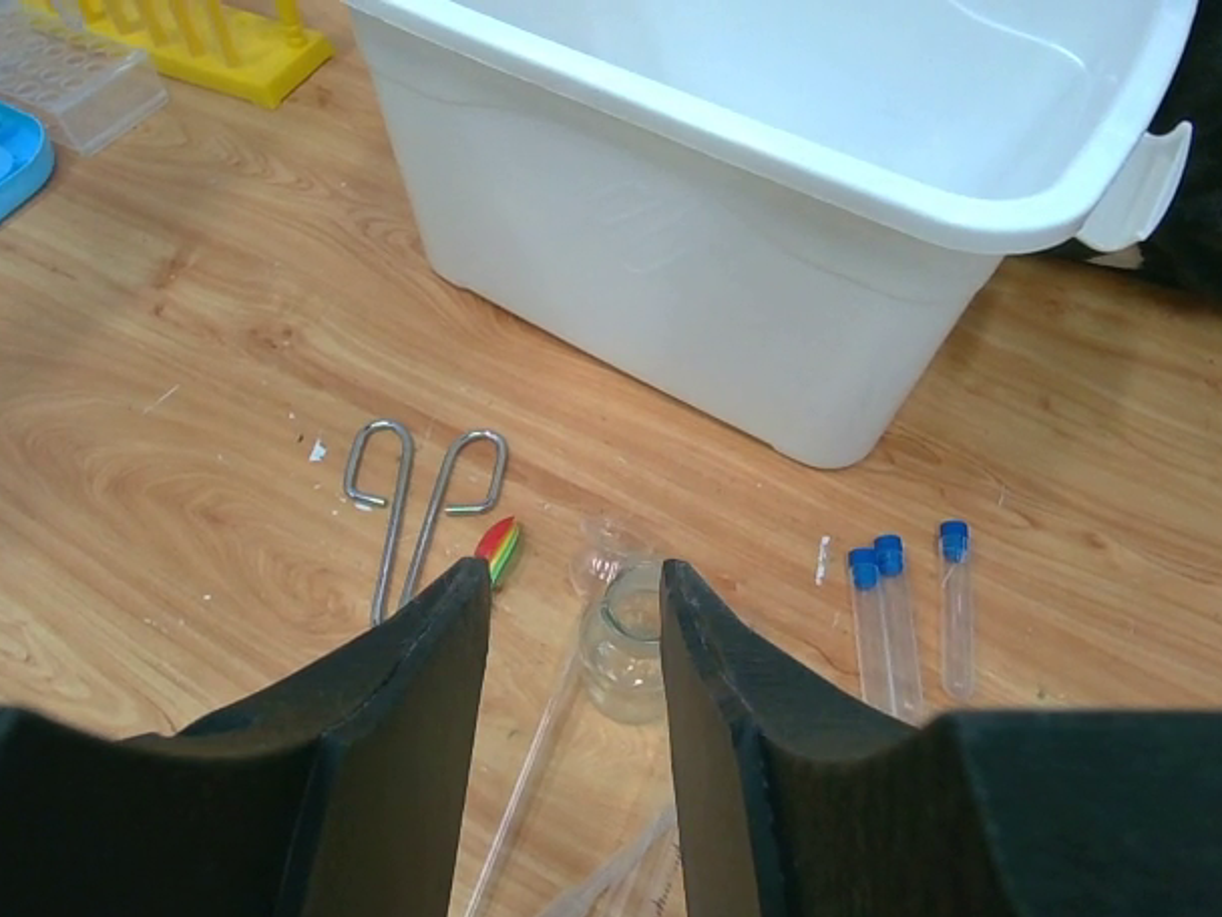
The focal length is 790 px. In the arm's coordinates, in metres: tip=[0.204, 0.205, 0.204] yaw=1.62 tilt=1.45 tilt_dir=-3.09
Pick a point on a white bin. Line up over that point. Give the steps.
White bin: at (754, 200)
Where the gripper would land: (579, 794)
Gap right in the image ≈ 0.058 m
Gap up in the image ≈ 0.166 m
Image right, in the arm's axes = (cos(yaw), sin(yaw)) = (cos(1.62), sin(1.62)) = (-0.049, 0.999)
Image up, in the arm's axes = (-sin(yaw), cos(yaw)) = (-0.999, -0.049)
Move = gap right × image right + gap up × image up = 0.058 × (-0.049, 0.999) + 0.166 × (-0.999, -0.049) = (-0.169, 0.050) m
Target = tip + move = (0.204, 0.205) + (-0.169, 0.050) = (0.035, 0.255) m
Length of the move = √((-0.169)² + 0.050²) = 0.176 m
Lined up before the move (within 0.02 m)? 0.176 ≥ 0.02, so no
